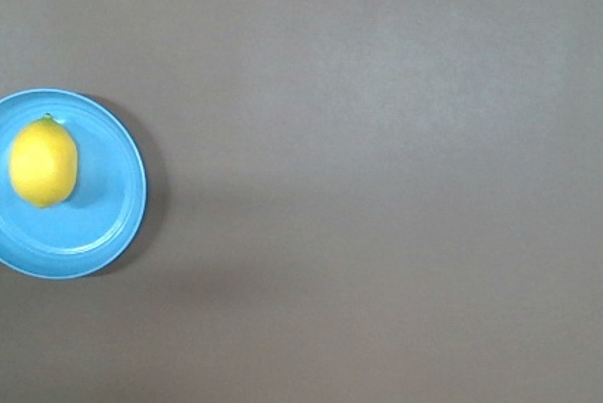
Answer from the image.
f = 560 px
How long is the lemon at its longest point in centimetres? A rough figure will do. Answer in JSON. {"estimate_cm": 9}
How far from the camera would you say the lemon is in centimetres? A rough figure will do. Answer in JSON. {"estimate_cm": 53}
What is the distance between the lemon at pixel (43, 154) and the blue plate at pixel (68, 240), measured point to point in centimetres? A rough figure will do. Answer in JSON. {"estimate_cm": 11}
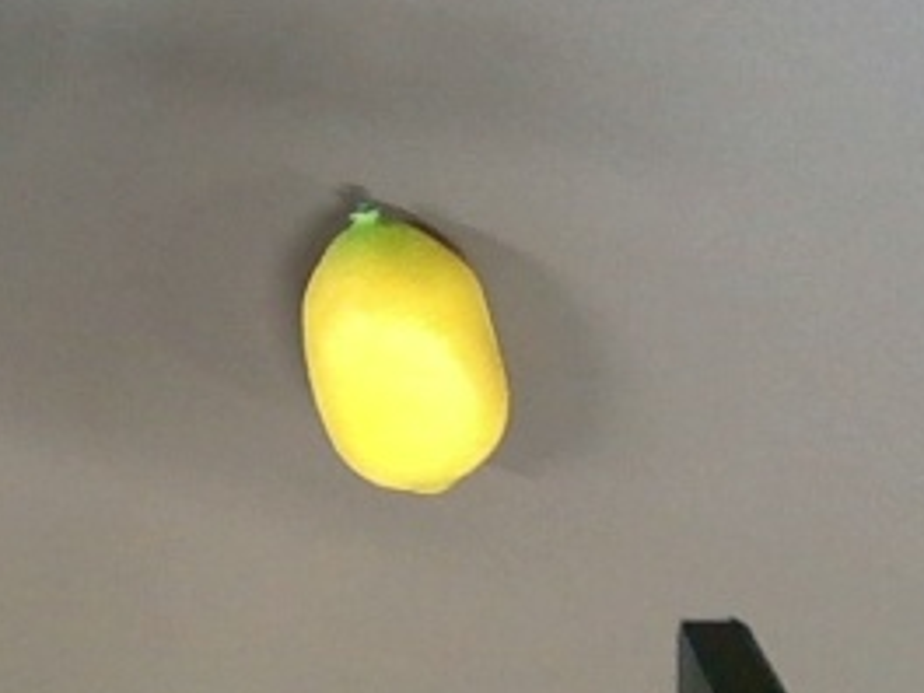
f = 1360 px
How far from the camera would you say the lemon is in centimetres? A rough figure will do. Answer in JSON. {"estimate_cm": 40}
